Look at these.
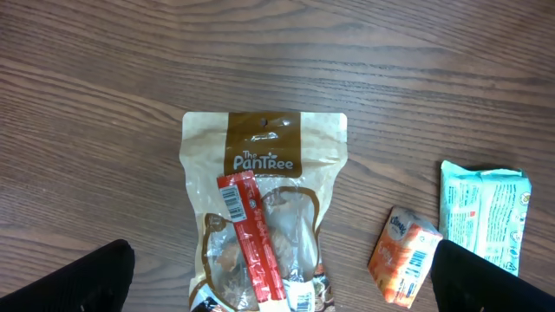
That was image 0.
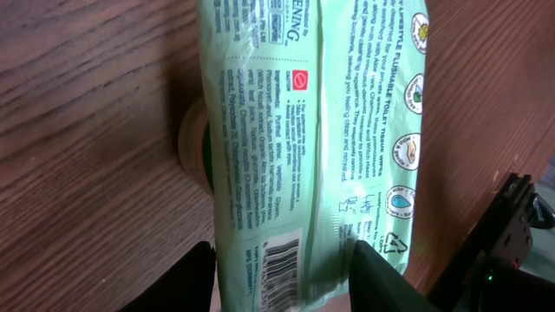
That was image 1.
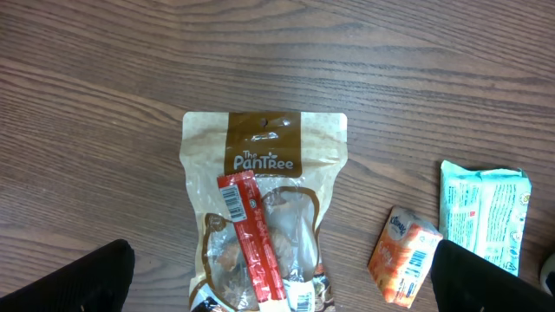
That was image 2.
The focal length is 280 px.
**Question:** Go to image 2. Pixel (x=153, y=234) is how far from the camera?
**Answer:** Roughly 0.290 metres

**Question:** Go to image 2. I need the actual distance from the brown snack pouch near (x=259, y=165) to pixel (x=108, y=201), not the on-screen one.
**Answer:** Roughly 0.163 metres

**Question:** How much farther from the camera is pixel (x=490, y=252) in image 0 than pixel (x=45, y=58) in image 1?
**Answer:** 0.141 metres

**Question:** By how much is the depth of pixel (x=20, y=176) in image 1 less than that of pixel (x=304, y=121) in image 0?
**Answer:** 0.138 metres

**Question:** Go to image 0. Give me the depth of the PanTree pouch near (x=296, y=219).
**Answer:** Roughly 0.265 metres

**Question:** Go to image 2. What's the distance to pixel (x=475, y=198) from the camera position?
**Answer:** Roughly 0.260 metres

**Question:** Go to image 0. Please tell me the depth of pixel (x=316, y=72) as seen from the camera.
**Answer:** Roughly 0.266 metres

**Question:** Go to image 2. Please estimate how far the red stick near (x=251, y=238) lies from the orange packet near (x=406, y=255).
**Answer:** Roughly 0.135 metres

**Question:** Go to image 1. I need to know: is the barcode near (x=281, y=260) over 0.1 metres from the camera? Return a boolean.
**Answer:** False

